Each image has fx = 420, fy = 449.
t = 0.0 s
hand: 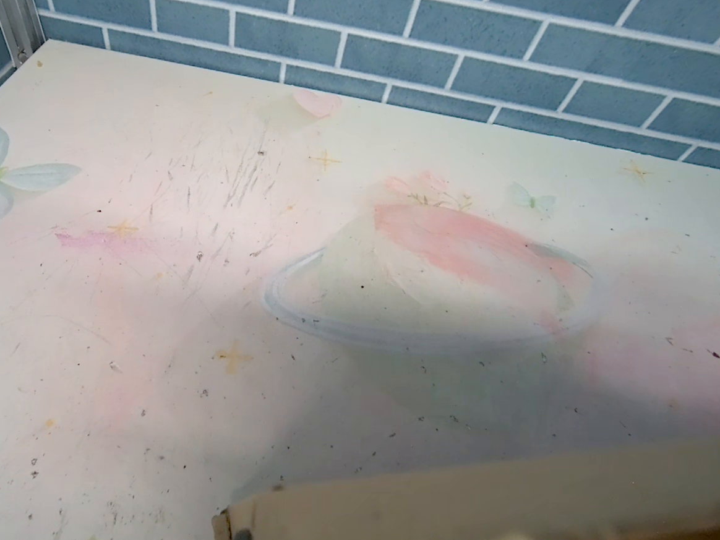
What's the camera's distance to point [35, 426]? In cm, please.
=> 19.3
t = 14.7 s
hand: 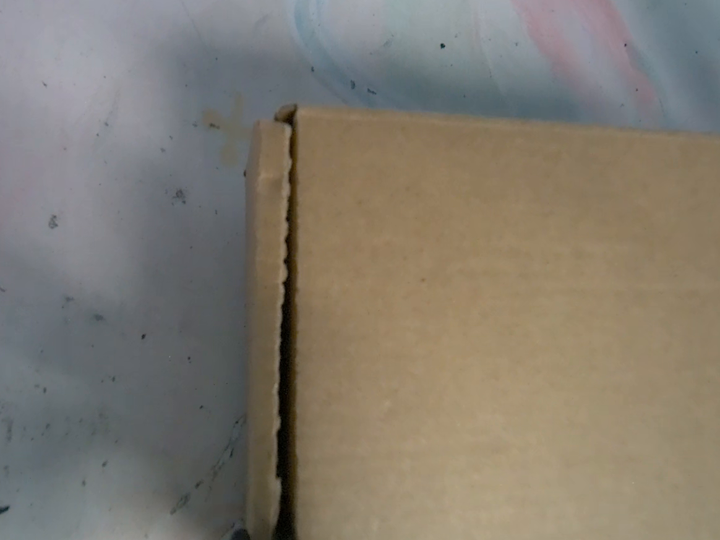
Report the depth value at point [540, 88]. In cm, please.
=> 25.4
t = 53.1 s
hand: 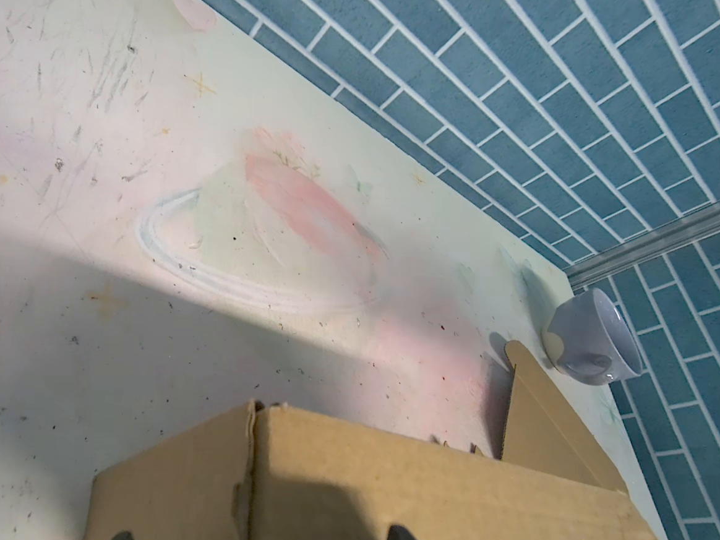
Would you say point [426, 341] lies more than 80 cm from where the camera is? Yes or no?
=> no
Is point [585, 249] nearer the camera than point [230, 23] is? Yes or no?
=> no
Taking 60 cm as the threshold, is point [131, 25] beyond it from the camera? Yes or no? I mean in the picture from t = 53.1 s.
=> no
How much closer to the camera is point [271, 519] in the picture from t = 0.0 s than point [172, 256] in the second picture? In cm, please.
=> 3.9
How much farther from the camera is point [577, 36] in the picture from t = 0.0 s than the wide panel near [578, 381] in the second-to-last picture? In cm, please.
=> 38.7
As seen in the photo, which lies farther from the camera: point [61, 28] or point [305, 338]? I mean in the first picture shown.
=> point [61, 28]
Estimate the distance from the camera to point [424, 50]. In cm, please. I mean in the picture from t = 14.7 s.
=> 20.4
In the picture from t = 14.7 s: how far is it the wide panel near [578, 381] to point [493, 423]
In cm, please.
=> 2.5
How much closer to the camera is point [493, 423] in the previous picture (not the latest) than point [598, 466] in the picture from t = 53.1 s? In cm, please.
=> 49.0
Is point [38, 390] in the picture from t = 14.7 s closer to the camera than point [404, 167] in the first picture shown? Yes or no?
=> yes
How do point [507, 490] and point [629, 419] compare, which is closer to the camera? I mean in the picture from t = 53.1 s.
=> point [507, 490]
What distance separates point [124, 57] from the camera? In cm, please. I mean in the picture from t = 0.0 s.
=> 44.3
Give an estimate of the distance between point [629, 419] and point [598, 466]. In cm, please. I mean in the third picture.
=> 30.2
